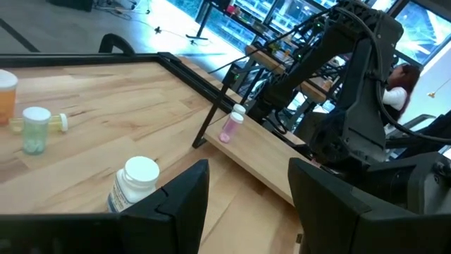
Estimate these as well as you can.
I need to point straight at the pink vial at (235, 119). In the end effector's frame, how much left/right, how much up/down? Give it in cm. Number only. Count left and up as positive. (-0.4, -7.7)
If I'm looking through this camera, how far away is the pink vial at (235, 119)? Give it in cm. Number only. 43.7
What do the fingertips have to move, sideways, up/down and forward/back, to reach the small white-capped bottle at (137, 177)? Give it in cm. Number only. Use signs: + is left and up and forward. (+11.0, -8.0, +12.0)
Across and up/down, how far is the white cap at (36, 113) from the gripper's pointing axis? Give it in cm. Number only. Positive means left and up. (+24.4, -2.1)
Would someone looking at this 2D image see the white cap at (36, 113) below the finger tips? no
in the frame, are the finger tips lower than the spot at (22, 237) no
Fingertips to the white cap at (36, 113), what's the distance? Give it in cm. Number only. 29.7
